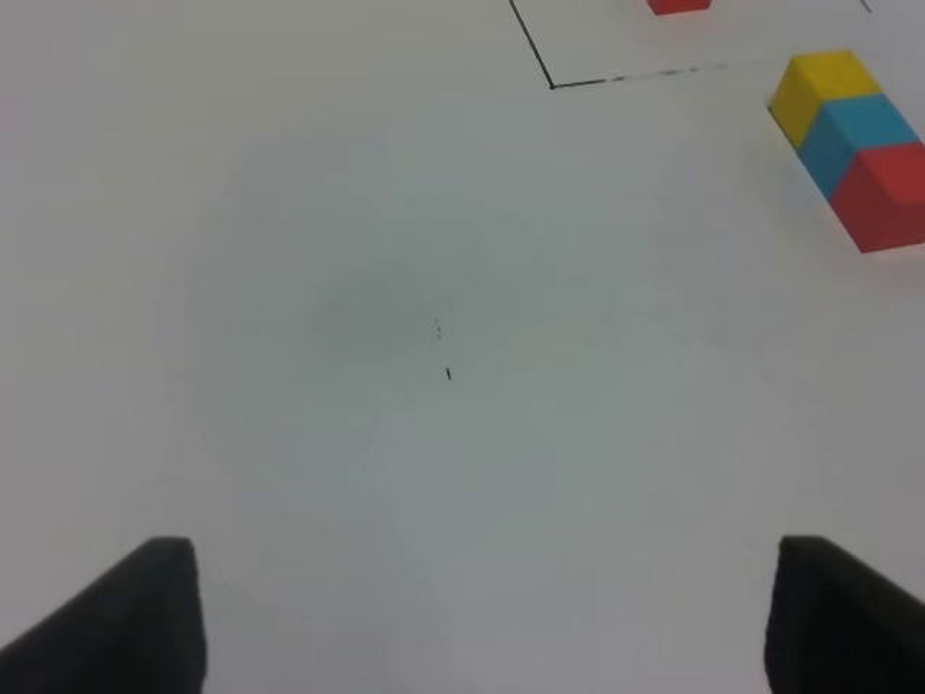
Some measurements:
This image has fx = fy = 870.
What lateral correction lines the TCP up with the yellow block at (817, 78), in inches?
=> Something like 7.5 in to the right.
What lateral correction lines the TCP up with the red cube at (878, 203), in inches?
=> Something like 8.1 in to the right.
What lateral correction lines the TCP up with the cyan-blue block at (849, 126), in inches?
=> Something like 7.8 in to the right.
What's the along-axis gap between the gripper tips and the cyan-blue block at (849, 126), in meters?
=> Close to 0.372 m.
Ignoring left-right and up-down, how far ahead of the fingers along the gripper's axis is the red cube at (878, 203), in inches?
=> About 13.4 in.
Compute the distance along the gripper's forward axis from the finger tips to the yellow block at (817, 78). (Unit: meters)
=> 0.406 m in the pointing direction.
